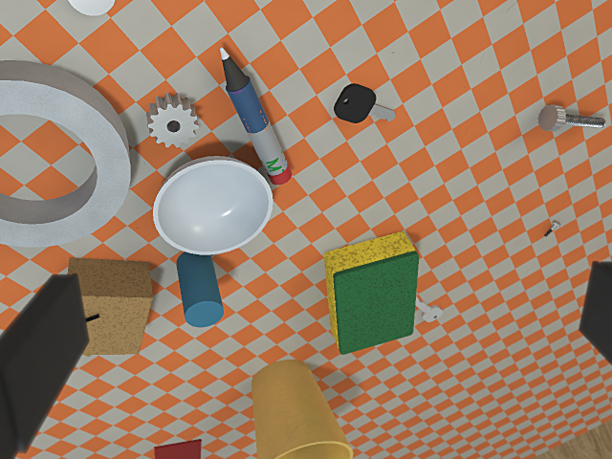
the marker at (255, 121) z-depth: 34 centimeters
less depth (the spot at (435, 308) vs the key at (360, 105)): the key at (360, 105)
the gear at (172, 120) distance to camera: 32 centimeters
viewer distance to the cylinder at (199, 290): 38 centimeters
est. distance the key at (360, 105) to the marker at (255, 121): 7 centimeters
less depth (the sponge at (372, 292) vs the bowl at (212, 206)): the bowl
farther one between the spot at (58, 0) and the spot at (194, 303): the spot at (194, 303)
